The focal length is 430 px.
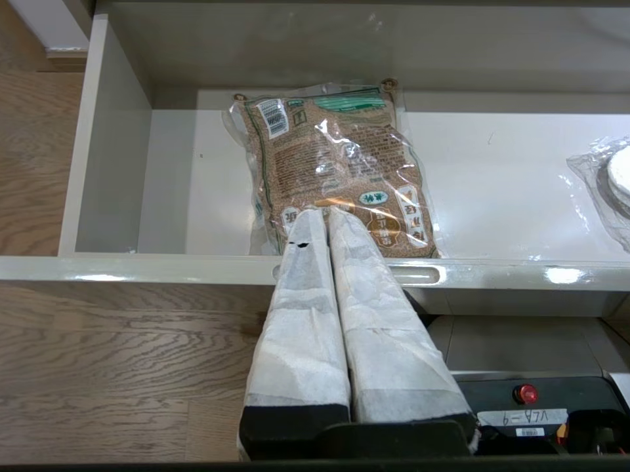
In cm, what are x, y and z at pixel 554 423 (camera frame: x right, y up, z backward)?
(34.5, -27.2, -63.1)

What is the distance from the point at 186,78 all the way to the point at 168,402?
635mm

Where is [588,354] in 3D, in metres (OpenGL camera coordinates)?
(0.408, -0.177, -0.657)

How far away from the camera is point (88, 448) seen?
81.9 centimetres

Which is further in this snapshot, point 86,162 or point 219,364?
point 219,364

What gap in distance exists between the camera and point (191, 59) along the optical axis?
51.9 cm

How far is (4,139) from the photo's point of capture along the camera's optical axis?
99.5cm

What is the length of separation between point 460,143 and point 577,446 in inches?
18.34

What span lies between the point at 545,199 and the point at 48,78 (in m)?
1.143

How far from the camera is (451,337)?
0.651m

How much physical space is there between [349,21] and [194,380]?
722mm

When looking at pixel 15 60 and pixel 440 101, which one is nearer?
pixel 440 101

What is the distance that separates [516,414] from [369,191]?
1.311ft

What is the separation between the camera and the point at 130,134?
1.671ft

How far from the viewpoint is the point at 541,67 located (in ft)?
1.777

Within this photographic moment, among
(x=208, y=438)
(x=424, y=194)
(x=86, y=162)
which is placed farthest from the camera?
(x=208, y=438)

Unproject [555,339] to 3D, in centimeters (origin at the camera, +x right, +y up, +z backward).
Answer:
(36.0, -15.6, -65.9)

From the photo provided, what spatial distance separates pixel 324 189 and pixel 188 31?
0.772ft

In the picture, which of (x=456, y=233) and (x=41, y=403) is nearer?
(x=456, y=233)

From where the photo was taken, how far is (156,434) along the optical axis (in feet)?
2.723

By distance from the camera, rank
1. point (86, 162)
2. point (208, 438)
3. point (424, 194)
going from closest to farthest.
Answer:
point (86, 162) < point (424, 194) < point (208, 438)

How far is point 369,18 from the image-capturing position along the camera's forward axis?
1.493 feet

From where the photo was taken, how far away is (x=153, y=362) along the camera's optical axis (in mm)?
867
